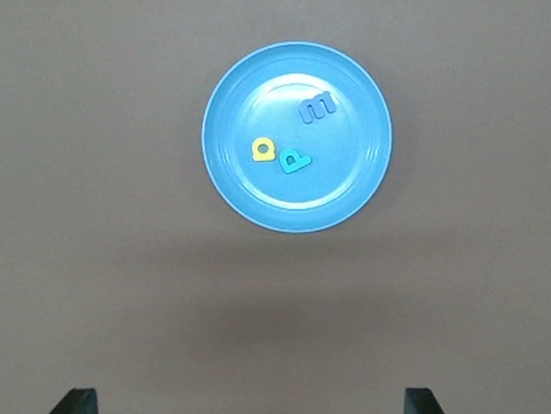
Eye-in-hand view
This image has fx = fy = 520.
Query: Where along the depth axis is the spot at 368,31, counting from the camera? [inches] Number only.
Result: 21.3
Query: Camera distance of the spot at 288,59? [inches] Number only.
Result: 21.2
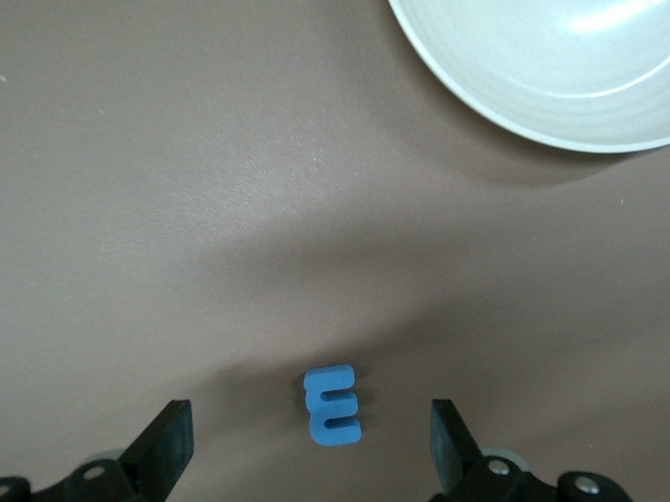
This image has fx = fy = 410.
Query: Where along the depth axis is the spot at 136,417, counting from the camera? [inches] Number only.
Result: 7.7
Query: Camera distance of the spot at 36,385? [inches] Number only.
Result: 7.6
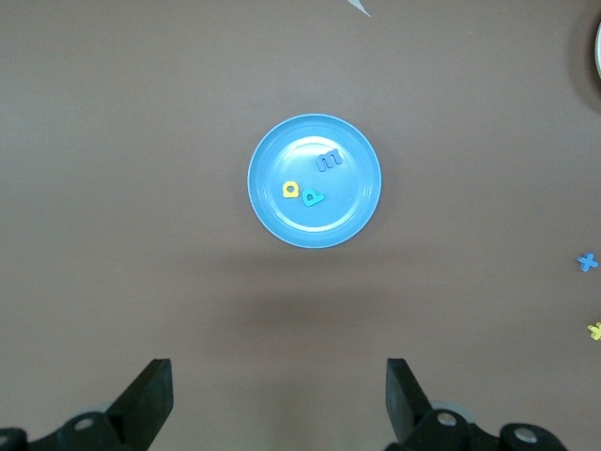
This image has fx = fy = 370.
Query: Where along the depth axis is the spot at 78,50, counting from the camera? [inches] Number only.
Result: 21.1
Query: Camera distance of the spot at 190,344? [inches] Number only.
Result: 23.7
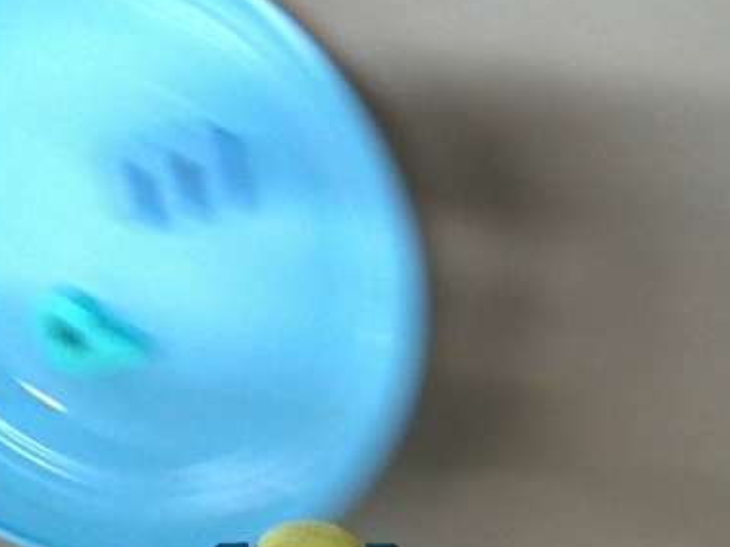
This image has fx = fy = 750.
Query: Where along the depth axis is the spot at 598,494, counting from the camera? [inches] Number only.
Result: 9.1
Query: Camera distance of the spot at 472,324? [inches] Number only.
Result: 8.6
